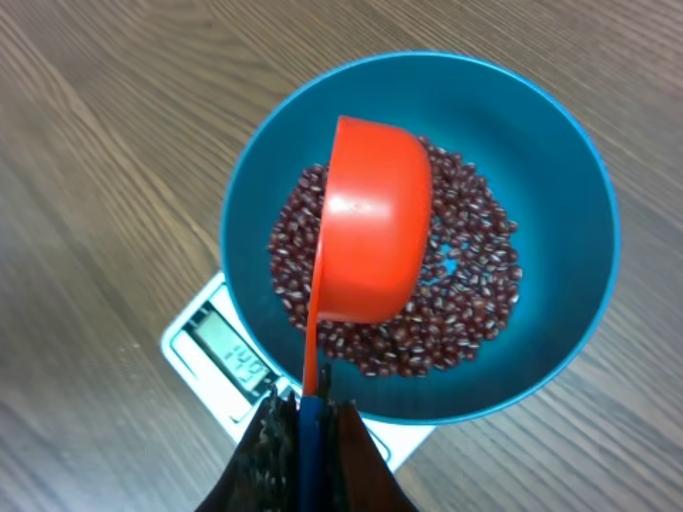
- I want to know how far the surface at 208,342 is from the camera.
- 0.282 metres
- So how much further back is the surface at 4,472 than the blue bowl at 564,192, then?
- 0.073 metres
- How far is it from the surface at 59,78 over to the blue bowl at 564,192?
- 0.390 metres
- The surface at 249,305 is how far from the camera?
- 0.209 metres
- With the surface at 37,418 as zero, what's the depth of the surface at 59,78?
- 0.074 metres
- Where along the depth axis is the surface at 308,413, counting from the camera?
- 0.083 metres
